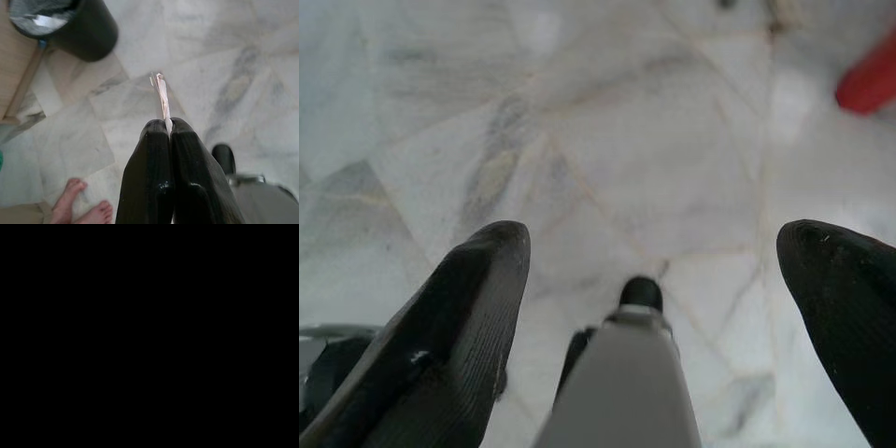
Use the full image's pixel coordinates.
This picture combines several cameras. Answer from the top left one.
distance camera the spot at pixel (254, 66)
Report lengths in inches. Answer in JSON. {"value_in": 25.8}
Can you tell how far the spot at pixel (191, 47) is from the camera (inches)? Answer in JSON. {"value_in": 28.5}
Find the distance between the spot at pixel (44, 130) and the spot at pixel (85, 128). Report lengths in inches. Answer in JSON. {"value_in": 9.0}
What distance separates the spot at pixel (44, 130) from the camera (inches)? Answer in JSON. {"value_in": 34.9}
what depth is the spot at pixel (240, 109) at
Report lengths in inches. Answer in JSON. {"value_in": 25.1}
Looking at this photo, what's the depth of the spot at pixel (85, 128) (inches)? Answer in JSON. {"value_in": 32.3}
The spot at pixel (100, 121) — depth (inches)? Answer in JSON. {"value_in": 31.6}
